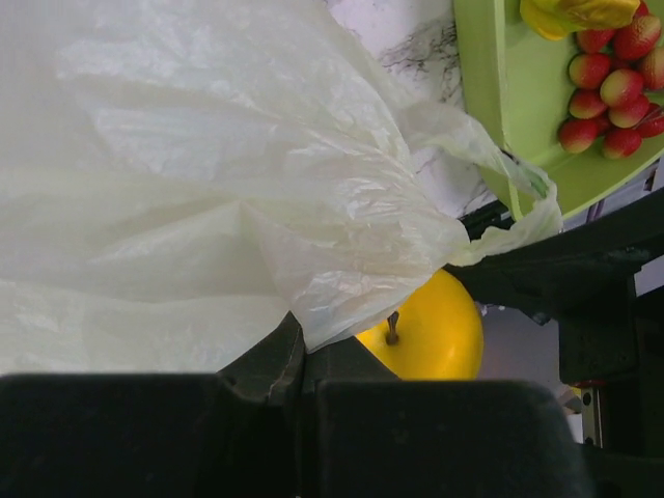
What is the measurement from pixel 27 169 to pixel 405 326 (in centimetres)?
27.7

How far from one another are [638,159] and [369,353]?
0.53 metres

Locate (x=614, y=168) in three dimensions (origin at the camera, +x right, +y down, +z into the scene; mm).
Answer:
(329, -100, 473)

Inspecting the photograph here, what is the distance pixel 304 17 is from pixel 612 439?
0.30 m

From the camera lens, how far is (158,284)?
297mm

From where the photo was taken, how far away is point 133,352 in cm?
30.8

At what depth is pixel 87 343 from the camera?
30.3 centimetres

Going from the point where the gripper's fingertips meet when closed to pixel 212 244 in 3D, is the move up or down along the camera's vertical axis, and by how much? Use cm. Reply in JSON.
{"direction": "up", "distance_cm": 2.6}

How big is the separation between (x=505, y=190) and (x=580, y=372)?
25.6cm

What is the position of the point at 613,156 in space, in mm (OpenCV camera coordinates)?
(327, -115, 471)

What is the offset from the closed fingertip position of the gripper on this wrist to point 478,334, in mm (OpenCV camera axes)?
(68, 16, 24)

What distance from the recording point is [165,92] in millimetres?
273

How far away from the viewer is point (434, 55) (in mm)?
379

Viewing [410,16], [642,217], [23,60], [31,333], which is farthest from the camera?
[410,16]

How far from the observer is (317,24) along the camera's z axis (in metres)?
0.28

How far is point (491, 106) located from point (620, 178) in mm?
222

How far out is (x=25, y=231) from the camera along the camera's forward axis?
0.913 ft

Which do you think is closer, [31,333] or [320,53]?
[320,53]

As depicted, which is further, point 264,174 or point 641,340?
point 264,174

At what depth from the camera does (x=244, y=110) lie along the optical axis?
27.1cm

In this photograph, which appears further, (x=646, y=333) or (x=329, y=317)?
(x=646, y=333)

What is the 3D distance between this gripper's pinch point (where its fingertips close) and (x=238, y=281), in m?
0.17

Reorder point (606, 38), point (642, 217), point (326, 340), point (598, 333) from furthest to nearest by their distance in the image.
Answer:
point (606, 38)
point (598, 333)
point (642, 217)
point (326, 340)

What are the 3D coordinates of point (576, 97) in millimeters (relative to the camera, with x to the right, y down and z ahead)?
(278, -180, 462)

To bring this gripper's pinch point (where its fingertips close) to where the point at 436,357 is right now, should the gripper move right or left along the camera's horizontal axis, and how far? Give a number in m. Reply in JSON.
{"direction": "right", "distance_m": 0.047}

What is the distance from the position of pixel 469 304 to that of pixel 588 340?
0.07m

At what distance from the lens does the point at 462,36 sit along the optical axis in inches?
14.33
